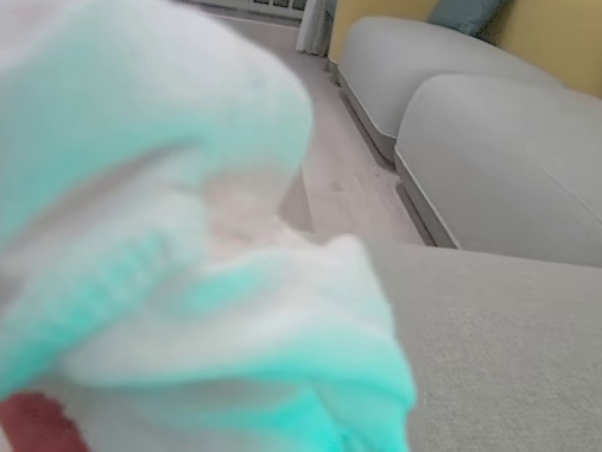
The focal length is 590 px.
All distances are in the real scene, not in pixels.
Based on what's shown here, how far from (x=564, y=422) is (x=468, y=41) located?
2.220 metres

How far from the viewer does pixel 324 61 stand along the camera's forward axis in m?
3.716

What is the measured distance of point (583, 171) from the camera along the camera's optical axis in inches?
39.58

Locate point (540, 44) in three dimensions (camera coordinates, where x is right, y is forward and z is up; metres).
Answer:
(0.881, 2.295, 0.660)

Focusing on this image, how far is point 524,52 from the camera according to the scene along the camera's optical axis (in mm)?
2413

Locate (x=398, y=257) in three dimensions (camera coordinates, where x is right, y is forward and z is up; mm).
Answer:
(92, 566, -31)

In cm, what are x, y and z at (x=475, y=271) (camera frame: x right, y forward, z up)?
(16.1, 55.7, -4.4)

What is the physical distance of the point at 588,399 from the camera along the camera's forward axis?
0.402m

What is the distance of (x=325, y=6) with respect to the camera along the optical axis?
3.936 metres

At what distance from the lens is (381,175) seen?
6.438ft

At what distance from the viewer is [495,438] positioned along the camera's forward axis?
35.9cm

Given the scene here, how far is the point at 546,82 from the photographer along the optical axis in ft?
6.293

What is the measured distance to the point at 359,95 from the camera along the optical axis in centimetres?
236.6
